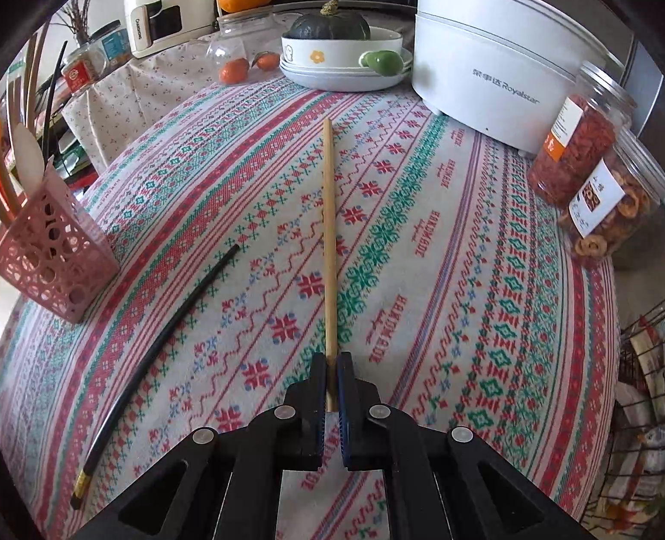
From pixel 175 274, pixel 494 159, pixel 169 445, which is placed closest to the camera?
pixel 169 445

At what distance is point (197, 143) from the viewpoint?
228 mm

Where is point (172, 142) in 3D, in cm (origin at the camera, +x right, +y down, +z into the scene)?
(-18.1, -15.1, 23.8)

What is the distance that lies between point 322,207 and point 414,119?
163mm

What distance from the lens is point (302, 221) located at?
0.169 meters

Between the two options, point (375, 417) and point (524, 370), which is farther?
point (524, 370)

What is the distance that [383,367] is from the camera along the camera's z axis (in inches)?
4.83

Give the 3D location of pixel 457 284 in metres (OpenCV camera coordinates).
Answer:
(0.074, 0.007, 0.145)

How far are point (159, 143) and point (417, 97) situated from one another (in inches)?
12.59

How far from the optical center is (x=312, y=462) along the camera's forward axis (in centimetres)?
6.0

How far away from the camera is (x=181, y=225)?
0.574 feet

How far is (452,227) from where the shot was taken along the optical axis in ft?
0.545

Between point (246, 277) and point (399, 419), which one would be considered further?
point (246, 277)

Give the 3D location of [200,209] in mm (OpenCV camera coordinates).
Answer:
(-100, -48, 181)

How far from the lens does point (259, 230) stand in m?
0.168

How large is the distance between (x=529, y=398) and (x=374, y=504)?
0.102 m

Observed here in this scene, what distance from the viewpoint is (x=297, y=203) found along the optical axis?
0.178m

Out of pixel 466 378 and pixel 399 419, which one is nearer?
pixel 399 419

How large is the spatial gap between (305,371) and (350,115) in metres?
0.241

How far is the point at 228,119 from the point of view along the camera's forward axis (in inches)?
9.80

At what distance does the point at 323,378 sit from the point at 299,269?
0.238ft

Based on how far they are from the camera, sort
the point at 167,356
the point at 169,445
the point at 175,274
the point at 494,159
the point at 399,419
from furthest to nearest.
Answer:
the point at 494,159 → the point at 175,274 → the point at 167,356 → the point at 169,445 → the point at 399,419

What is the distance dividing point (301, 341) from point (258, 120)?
0.233 metres
